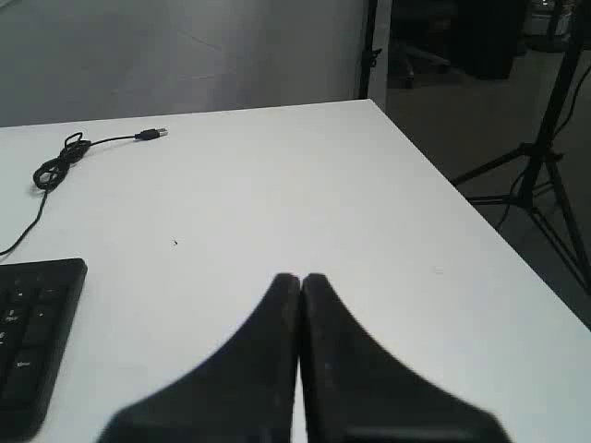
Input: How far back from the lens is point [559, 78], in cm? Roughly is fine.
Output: 119 centimeters.
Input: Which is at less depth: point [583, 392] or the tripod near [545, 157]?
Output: Point [583, 392].
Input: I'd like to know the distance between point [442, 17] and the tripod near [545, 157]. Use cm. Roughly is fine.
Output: 197 centimeters.
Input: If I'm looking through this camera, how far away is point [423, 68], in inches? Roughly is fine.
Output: 123 inches.
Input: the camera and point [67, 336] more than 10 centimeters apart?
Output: Yes.
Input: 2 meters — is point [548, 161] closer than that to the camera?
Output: Yes.
